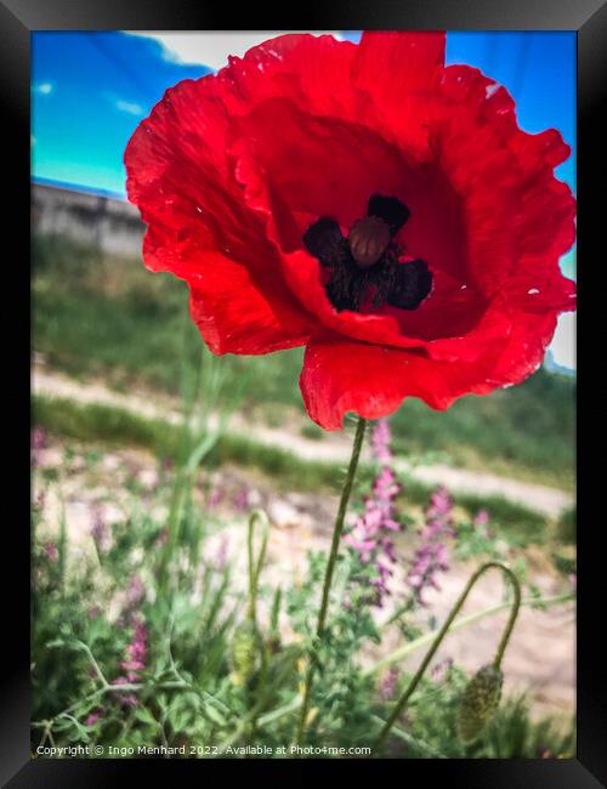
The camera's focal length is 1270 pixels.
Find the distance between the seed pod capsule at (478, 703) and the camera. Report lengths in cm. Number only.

26

